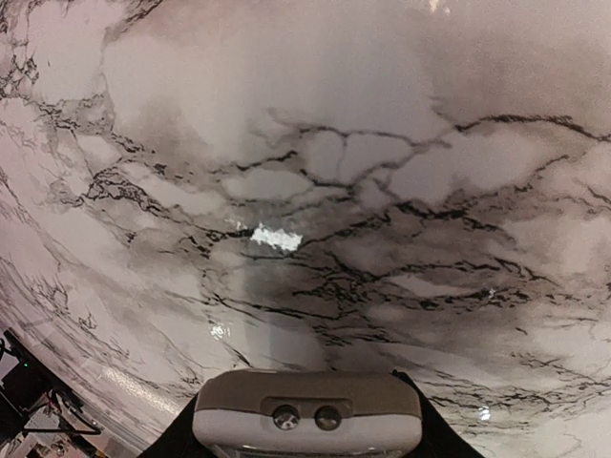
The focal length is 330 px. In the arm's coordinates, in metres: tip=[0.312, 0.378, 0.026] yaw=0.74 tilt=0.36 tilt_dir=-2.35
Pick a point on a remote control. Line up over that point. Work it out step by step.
Remote control: at (307, 396)
Where the gripper would land: (319, 358)
Error right in the image ≈ 0.008 m (measured in the arm's xy plane; from this camera angle, the point appears left of the landing spot)
Error up in the image ≈ 0.031 m (measured in the arm's xy plane; from this camera angle, the point appears below the landing spot)
Image right, in the arm's axes = (cos(yaw), sin(yaw)) = (cos(0.74), sin(0.74)) = (0.738, 0.674)
Image up, in the arm's axes = (-sin(yaw), cos(yaw)) = (-0.674, 0.738)
Move = error right * image right + error up * image up = 0.008 * (0.738, 0.674) + 0.031 * (-0.674, 0.738) = (-0.015, 0.028) m
Target = tip + move = (0.312, 0.378) + (-0.015, 0.028) = (0.297, 0.406) m
Length of the move = sqrt((-0.015)^2 + 0.028^2) = 0.032 m
Already lined up (within 0.02 m)? 0.032 >= 0.02, so no
